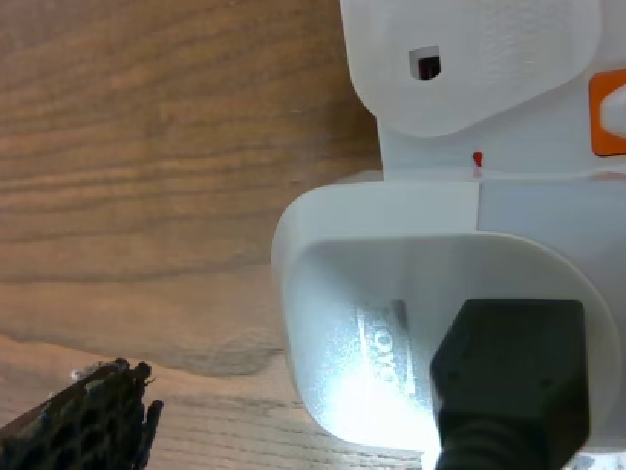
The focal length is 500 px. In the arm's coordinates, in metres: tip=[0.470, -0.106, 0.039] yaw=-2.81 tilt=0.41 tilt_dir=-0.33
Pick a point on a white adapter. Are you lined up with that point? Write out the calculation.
White adapter: pixel (533, 39)
Spot straight below the gripper: (369, 389)
Offset right in the picture: about 0.026 m
Offset up in the picture: about 0.065 m
Picture right, in the arm's axes = (cos(yaw), sin(yaw)) = (cos(-2.81), sin(-2.81)) = (-0.946, -0.326)
Picture up, in the arm's axes = (-sin(yaw), cos(yaw)) = (0.326, -0.946)
Move = offset right * picture right + offset up * picture up = 0.026 * (-0.946, -0.326) + 0.065 * (0.326, -0.946) = (-0.003, -0.070) m
New position = tip + move = (0.470, -0.106) + (-0.003, -0.070) = (0.467, -0.176) m
Distance to move = sqrt((-0.003)^2 + (-0.070)^2) = 0.070 m
Lined up (within 0.02 m)? 0.070 >= 0.02, so no
